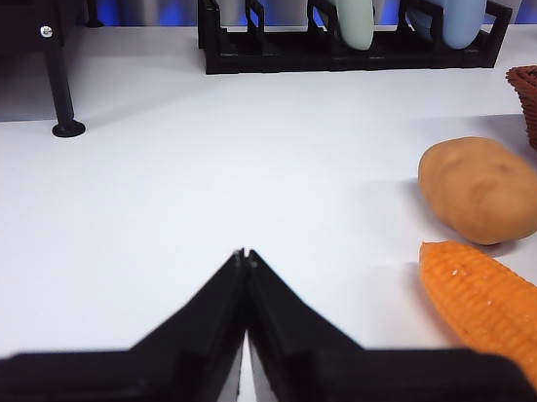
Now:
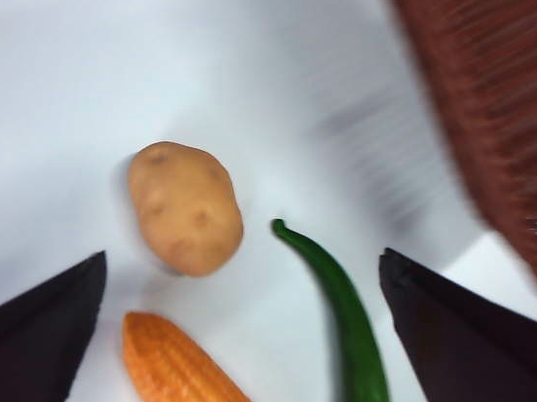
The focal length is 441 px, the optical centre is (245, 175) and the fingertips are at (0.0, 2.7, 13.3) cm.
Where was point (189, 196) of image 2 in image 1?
[486, 152]
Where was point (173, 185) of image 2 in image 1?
[470, 146]
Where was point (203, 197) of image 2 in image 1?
[500, 154]
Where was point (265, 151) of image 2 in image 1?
out of view
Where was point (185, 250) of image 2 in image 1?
[488, 189]
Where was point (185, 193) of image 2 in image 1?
[483, 150]
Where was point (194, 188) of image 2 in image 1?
[491, 147]
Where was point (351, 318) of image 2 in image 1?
out of view
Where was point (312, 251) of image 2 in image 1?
out of view
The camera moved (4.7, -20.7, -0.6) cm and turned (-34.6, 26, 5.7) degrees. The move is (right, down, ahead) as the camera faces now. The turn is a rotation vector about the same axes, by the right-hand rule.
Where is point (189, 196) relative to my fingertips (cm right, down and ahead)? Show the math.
Same point in image 1: (486, 152)
Lens distortion: small
Corrected for the turn = (486, 152) rotated by (34.6, -26, -5.7) degrees = (271, -160)
Parallax in y = -160 − 196 = -356 px
Pixels from centre = -160 − 175 = -335 px
Depth = (focal length × move down − pixels from centre × move ahead) ÷ parallax = (441 × (-20.7) − (-335) × (-0.6)) ÷ (-356) = (-9128.7 − 201) ÷ (-356) = -9329.7 ÷ (-356) = 26.2 cm
Right of the camera = (x − centre x) × depth ÷ focal length = (189 − 245) × 26.2 ÷ 441 = -3.3 cm
Down from the camera = (y − centre y) × depth ÷ focal length = (196 − 175) × 26.2 ÷ 441 = 1.2 cm
Offset = (right, down, depth) − fingertips = (-3.3, 1.2, 26.2) − (0.0, 2.7, 13.3) = (-3.3, -1.5, 12.9) cm
Would the fingertips close on that exact spot? no
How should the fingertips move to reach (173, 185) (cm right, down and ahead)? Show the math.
Same point in image 1: (470, 146)
Lens distortion: small
Corrected for the turn = (470, 146) rotated by (34.6, -26, -5.7) degrees = (255, -170)
Parallax in y = -170 − 185 = -355 px
Pixels from centre = -170 − 175 = -345 px
Depth = (focal length × move down − pixels from centre × move ahead) ÷ parallax = (441 × (-20.7) − (-345) × (-0.6)) ÷ (-355) = (-9128.7 − 207) ÷ (-355) = -9335.7 ÷ (-355) = 26.3 cm
Right of the camera = (x − centre x) × depth ÷ focal length = (173 − 245) × 26.3 ÷ 441 = -4.3 cm
Down from the camera = (y − centre y) × depth ÷ focal length = (185 − 175) × 26.3 ÷ 441 = 0.6 cm
Offset = (right, down, depth) − fingertips = (-4.3, 0.6, 26.3) − (0.0, 2.7, 13.3) = (-4.3, -2.1, 13.0) cm
Would the fingertips close on that exact spot? no
